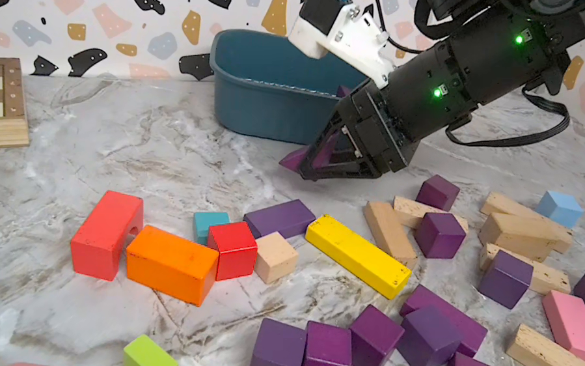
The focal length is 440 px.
Operator: What's farther from the viewpoint: the spot at (x=209, y=338) or the spot at (x=36, y=0)?
Robot: The spot at (x=36, y=0) sits farther back.
Operator: Please determine whether the spot at (x=291, y=357) is closer to the camera than the spot at (x=503, y=159). True or false?
Robot: true
Operator: If I'm looking through this camera, how far away is the spot at (x=284, y=79)?
Robot: Somewhere near 0.57 m.
Operator: From this vantage point, how far off is the spot at (x=523, y=18)?
Robot: The spot at (x=523, y=18) sits about 0.30 m away.
